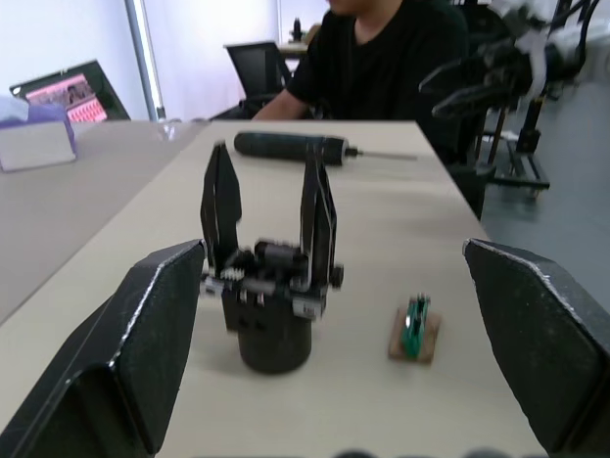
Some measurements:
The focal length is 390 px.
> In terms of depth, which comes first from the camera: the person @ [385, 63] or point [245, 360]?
point [245, 360]
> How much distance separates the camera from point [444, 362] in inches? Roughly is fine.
10
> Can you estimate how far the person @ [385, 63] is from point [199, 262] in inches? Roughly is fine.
34
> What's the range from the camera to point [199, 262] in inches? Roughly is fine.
4
